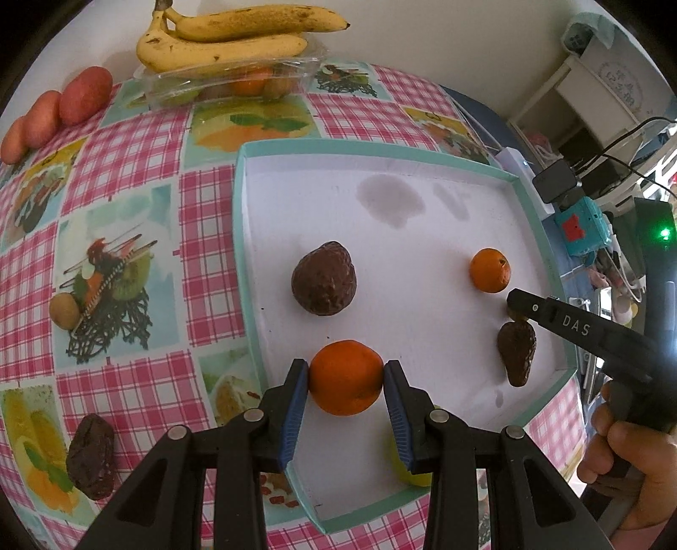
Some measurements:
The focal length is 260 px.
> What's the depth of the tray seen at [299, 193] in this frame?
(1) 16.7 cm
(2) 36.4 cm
1
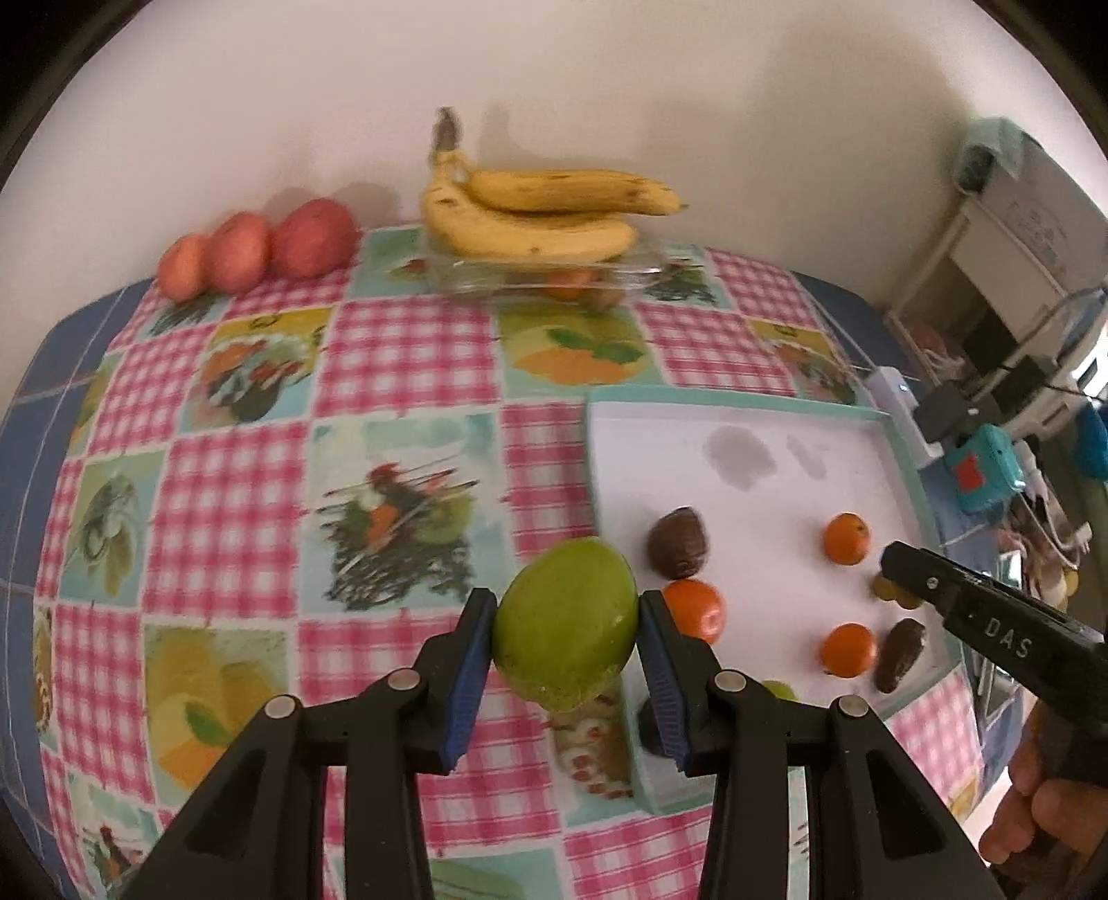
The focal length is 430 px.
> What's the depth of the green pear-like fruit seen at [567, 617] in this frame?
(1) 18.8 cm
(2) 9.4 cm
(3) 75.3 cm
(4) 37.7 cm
2
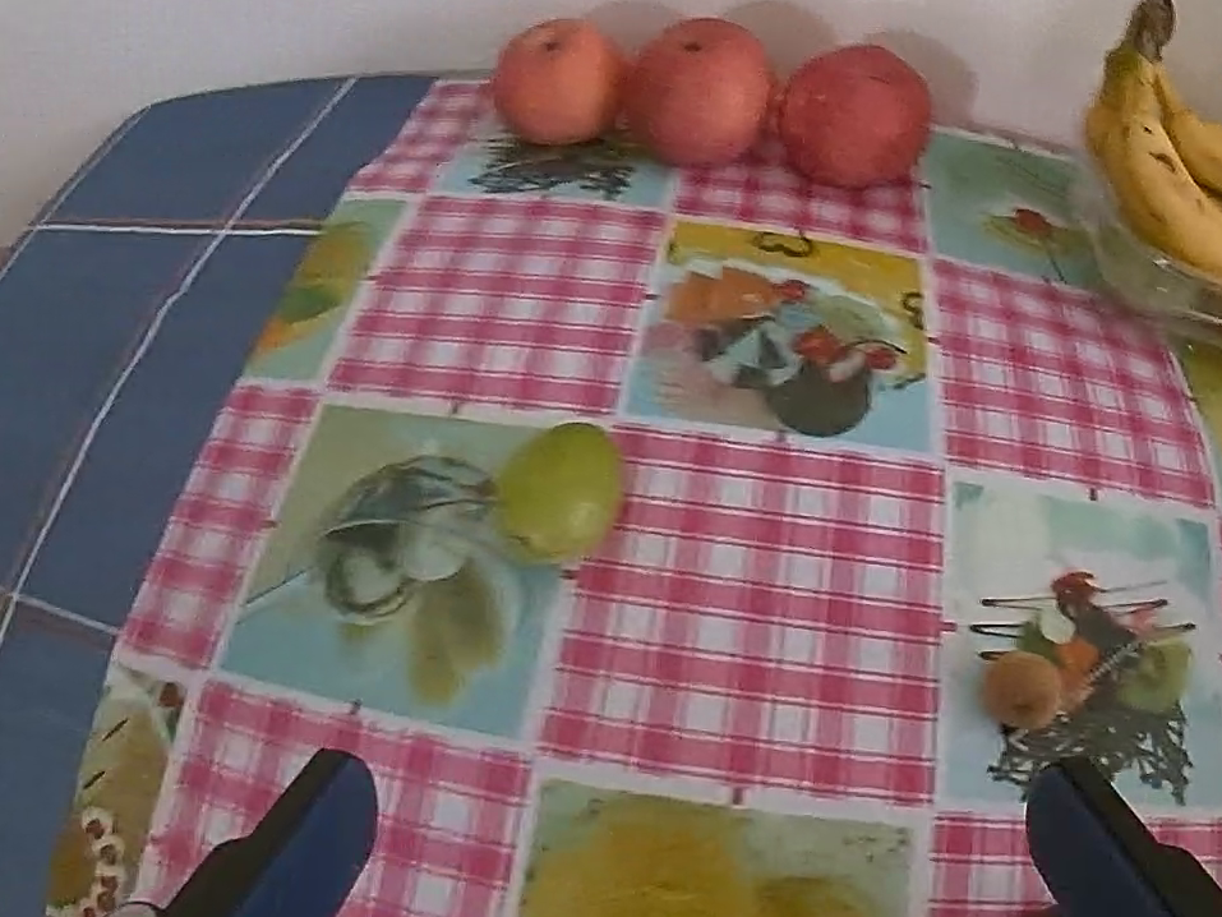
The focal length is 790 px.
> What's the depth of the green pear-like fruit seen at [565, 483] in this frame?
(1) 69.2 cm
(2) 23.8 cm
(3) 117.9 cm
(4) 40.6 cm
2
